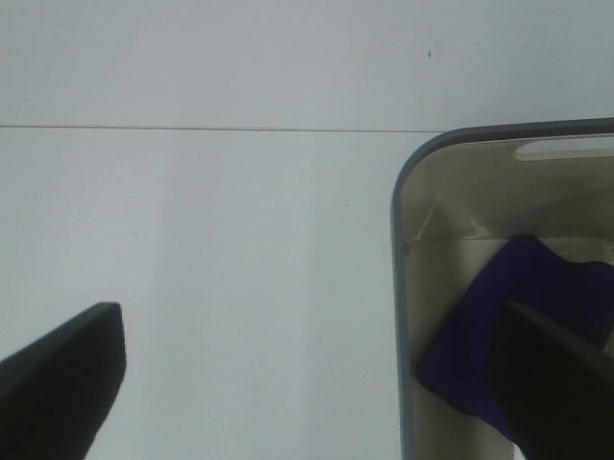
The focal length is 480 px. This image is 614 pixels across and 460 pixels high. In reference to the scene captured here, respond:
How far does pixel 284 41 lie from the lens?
0.554 meters

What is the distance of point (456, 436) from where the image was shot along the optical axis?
0.421 metres

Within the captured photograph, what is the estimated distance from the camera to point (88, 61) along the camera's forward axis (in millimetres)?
570

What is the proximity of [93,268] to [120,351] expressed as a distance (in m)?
0.420

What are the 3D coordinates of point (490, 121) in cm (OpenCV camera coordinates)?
(19.2, -9.7, 50.5)

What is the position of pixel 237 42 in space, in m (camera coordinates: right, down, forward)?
(-0.081, -0.198, 0.559)

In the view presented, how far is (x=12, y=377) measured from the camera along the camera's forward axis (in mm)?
82

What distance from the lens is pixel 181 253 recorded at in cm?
49.4

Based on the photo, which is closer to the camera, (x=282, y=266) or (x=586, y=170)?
(x=586, y=170)

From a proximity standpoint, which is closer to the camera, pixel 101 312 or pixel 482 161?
pixel 101 312

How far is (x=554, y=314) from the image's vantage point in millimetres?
427

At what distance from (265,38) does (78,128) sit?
0.235 m

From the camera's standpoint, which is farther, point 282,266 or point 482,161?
point 282,266

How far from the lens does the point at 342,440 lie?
17.03 inches

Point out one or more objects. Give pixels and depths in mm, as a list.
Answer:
- purple towel (467, 335): 428 mm

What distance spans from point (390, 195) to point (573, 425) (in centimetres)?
40.8

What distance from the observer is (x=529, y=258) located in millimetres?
440

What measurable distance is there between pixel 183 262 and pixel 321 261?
14.1 cm
